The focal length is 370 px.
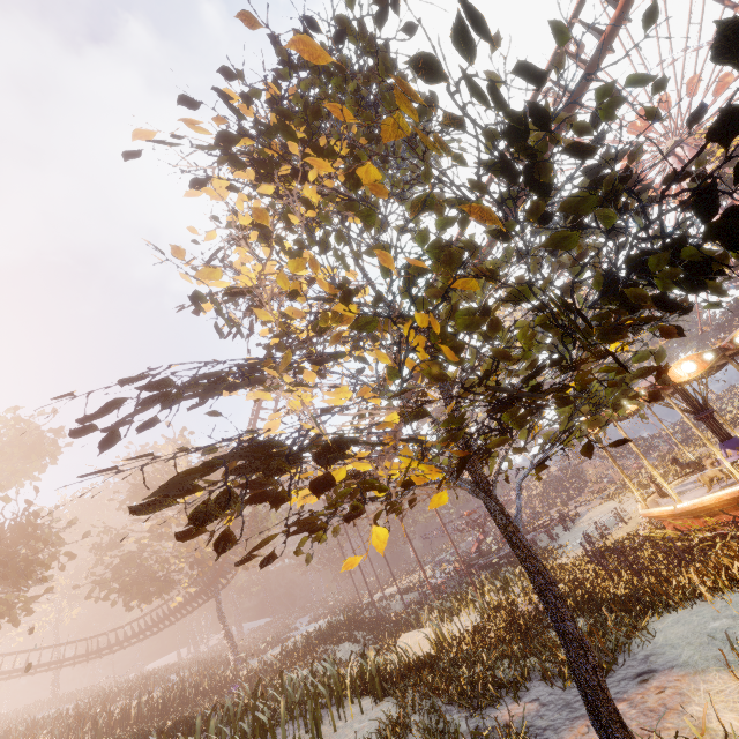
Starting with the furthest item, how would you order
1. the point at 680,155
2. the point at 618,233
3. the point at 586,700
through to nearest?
the point at 680,155 → the point at 618,233 → the point at 586,700

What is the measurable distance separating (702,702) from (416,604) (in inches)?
1065

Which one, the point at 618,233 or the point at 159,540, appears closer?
the point at 618,233

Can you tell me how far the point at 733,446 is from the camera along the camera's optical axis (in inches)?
523

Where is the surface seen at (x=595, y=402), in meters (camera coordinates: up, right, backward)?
(-0.36, 2.45, -4.00)

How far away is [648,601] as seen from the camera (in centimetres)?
717

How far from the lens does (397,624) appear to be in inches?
1037

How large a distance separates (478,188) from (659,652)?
681 cm

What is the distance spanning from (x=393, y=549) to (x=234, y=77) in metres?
76.5

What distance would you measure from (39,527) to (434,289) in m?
22.1

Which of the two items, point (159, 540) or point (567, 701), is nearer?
point (567, 701)

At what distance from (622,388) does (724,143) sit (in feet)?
10.2

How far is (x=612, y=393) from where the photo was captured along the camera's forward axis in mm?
3963

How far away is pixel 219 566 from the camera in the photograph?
31016 millimetres

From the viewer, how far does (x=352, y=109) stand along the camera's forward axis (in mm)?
3473

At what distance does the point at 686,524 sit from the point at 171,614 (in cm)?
4095

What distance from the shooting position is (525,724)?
454 centimetres

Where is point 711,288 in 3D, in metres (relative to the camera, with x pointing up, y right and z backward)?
(0.43, 1.80, -1.95)

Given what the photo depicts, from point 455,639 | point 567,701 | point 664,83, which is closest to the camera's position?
point 664,83

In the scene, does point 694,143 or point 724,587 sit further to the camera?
point 694,143

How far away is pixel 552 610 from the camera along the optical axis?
3.13m

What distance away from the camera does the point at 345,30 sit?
3533 millimetres

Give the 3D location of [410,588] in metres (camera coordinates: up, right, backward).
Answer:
(-19.34, 3.62, -32.66)
